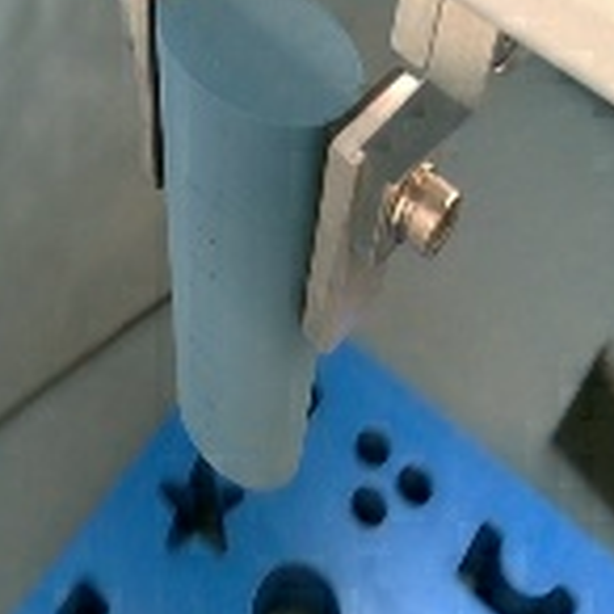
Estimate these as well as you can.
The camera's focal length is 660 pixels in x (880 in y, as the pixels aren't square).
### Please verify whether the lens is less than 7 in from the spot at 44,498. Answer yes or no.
no

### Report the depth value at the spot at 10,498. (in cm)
It's 38.2 cm away.

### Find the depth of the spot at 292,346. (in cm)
Somewhere near 15.4 cm.

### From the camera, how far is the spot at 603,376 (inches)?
Estimated at 14.8 in.

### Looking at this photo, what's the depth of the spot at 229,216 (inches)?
The camera is 5.1 in from the spot at 229,216.

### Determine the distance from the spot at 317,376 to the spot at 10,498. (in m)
0.197 m

